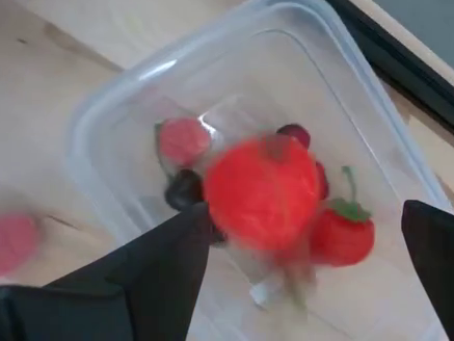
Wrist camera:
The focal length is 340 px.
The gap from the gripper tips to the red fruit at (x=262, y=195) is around 50 millimetres.
